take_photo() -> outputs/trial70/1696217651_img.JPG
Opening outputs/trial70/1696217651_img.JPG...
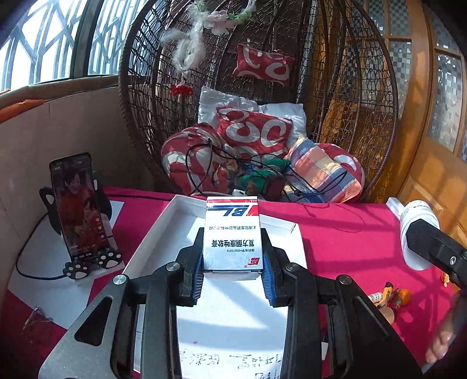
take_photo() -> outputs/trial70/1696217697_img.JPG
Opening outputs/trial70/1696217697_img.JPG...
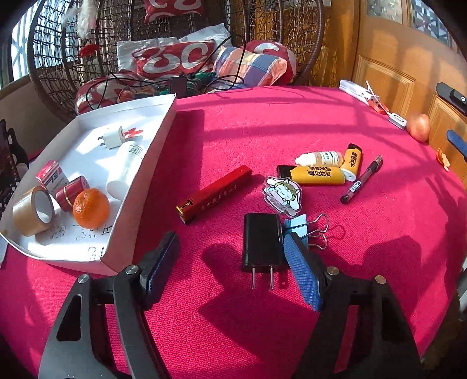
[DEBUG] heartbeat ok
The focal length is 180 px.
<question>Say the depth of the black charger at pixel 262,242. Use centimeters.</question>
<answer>11.9</answer>
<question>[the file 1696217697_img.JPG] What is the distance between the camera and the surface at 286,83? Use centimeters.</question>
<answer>42.9</answer>
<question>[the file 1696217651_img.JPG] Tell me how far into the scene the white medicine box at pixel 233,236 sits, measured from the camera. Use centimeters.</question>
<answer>9.6</answer>
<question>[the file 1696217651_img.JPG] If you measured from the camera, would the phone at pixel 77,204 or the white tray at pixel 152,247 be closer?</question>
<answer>phone</answer>
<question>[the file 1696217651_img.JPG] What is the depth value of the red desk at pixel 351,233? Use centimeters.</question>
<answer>38.7</answer>
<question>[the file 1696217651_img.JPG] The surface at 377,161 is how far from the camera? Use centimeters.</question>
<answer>53.7</answer>
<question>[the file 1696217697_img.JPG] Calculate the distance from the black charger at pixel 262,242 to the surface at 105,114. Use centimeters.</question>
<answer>37.8</answer>
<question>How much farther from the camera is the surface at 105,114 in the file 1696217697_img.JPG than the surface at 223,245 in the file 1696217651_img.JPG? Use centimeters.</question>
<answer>18.7</answer>
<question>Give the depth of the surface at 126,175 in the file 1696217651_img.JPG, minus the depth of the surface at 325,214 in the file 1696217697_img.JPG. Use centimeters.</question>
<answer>49.4</answer>
